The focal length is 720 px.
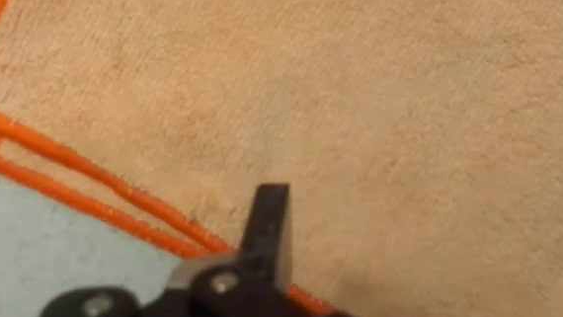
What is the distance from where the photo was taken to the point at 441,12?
0.700ft

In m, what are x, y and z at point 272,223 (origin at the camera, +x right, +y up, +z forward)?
(-0.002, -0.012, 0.137)

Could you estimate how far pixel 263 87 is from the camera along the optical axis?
8.89 inches

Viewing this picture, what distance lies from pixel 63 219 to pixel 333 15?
0.11m

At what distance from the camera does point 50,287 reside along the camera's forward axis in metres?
0.24

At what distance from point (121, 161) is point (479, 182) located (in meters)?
0.11

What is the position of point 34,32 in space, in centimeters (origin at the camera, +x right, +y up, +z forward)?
(-7.7, 4.0, 23.2)

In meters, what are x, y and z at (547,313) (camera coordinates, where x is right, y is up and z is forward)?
(0.083, -0.048, 0.223)

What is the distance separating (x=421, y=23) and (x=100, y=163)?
0.360 ft

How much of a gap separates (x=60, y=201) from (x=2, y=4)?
0.06 meters

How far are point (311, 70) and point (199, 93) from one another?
36mm

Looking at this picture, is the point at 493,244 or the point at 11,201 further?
the point at 11,201

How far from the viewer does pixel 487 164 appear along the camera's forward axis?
0.717ft

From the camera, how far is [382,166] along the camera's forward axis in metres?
0.22

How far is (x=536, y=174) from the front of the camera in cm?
21.7

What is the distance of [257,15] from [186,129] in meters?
0.04

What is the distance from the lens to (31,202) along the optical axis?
0.24 metres

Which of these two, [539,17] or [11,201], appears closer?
[539,17]

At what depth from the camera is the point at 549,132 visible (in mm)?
215

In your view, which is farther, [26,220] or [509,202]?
[26,220]

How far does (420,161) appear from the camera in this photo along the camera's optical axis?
22.1cm
